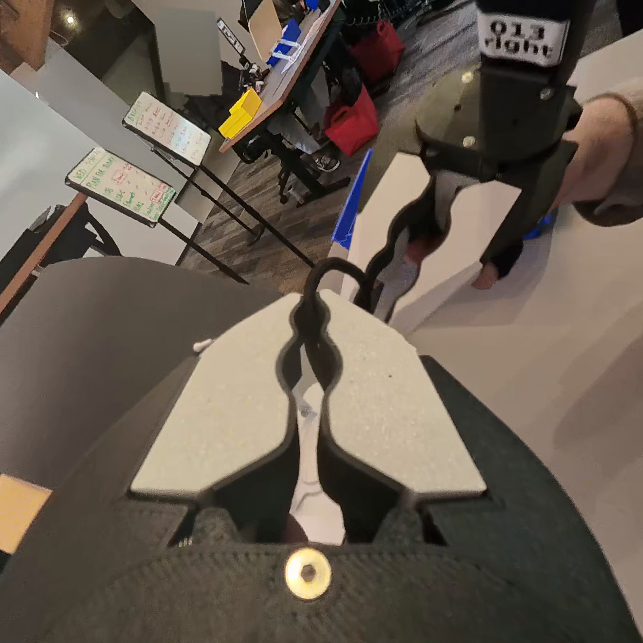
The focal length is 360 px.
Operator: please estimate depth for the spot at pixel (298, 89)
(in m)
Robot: 2.24 m
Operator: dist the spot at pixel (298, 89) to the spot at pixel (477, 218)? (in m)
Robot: 2.50 m
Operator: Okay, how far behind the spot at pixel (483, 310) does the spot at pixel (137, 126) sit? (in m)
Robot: 0.98 m
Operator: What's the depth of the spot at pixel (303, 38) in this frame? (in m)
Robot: 2.52 m
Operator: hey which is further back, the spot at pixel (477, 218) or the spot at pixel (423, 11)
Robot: the spot at pixel (423, 11)
